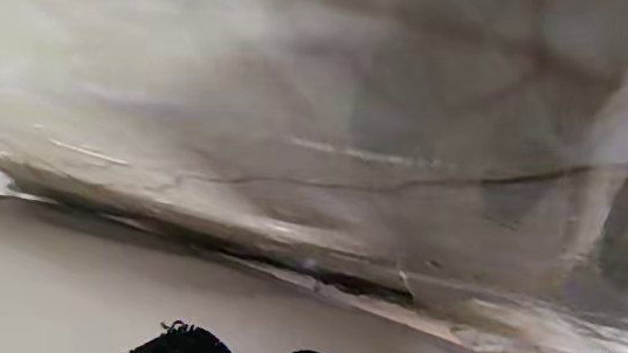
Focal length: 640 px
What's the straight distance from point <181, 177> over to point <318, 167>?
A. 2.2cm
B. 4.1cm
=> B.
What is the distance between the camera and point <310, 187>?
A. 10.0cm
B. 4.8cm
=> A.
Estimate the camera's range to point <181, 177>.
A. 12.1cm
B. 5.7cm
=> A.
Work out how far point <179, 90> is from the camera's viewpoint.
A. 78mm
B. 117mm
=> A.
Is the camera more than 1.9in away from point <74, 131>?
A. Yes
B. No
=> A.
